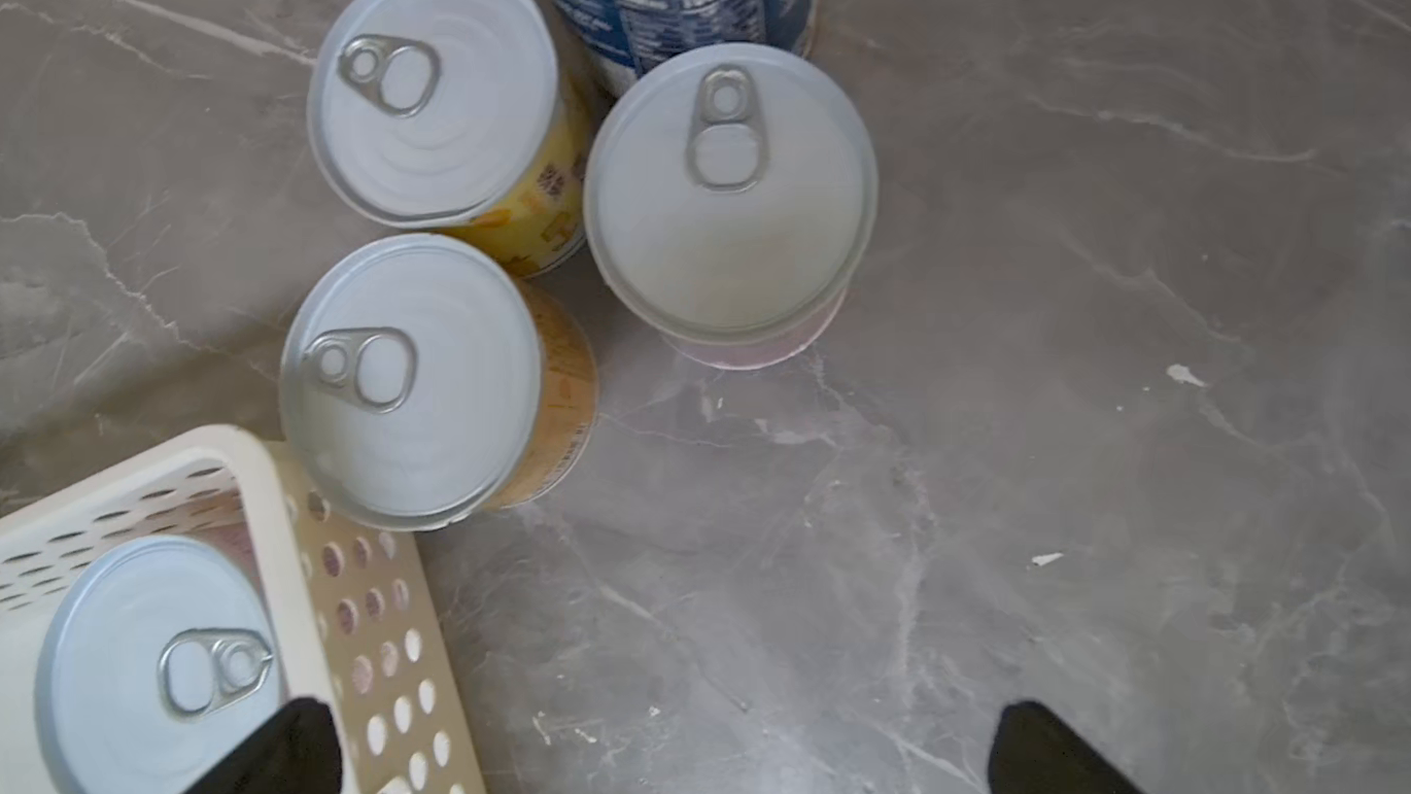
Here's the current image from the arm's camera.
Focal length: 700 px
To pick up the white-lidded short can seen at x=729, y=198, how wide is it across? roughly 76 millimetres
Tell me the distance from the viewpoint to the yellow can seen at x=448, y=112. roughly 199 millimetres
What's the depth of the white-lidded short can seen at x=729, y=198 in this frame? roughly 184 millimetres
